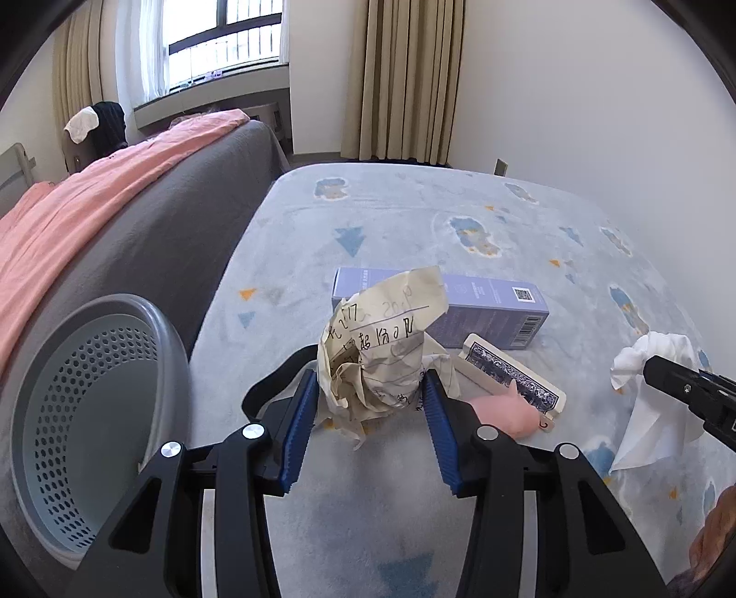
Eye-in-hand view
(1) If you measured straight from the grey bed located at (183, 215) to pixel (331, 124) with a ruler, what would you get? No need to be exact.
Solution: 157 cm
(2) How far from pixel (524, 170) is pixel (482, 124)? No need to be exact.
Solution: 47 cm
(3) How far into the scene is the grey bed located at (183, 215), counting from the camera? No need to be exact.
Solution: 44 cm
